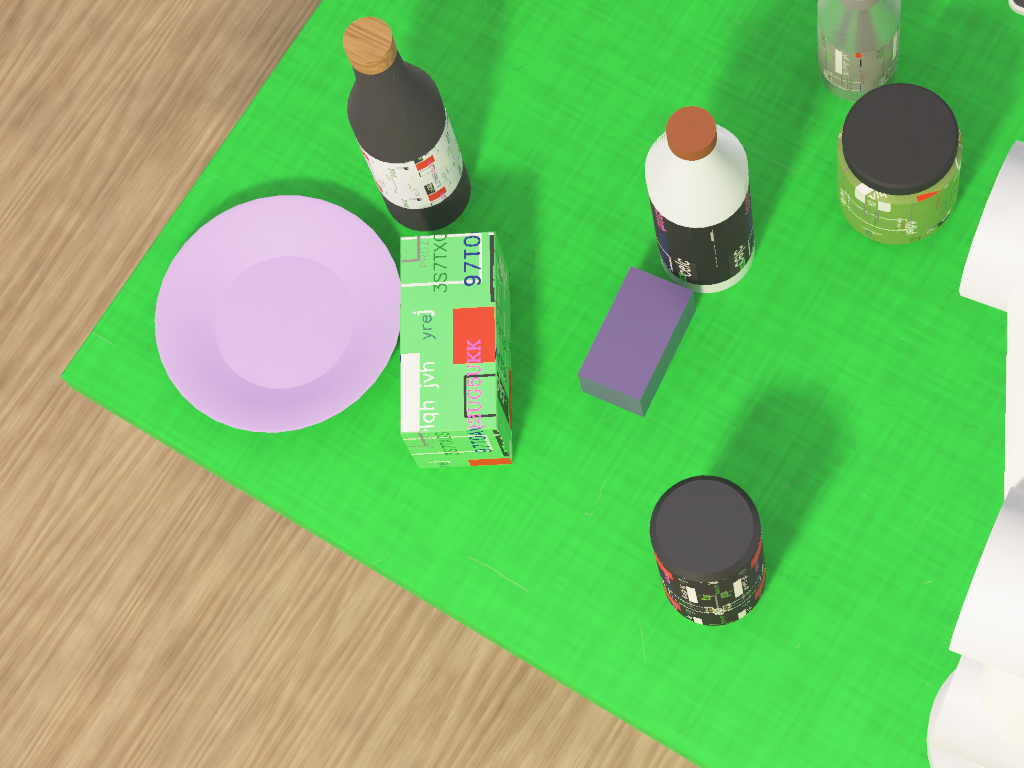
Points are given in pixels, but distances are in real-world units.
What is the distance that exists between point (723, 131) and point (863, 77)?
16.6 centimetres

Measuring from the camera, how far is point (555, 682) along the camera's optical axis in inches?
90.01

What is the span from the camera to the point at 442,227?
1686mm

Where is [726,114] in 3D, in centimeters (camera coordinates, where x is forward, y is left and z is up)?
(168.8, -14.6, 18.3)

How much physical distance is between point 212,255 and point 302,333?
0.274 ft

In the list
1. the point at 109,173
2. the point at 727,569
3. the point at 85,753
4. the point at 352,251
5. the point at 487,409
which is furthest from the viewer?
the point at 109,173

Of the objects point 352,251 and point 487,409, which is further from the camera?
point 352,251

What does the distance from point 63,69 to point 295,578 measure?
0.606 meters

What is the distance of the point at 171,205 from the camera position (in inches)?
98.05

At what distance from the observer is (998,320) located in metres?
1.617

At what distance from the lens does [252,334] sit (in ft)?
5.494

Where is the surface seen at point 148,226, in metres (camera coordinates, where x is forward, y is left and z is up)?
(2.486, 0.364, 0.158)

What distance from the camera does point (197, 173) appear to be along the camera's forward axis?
98.36 inches

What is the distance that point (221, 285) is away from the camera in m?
1.687

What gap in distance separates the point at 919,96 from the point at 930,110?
12 millimetres

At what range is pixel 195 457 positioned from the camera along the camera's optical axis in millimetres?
1658

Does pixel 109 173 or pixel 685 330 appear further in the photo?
pixel 109 173
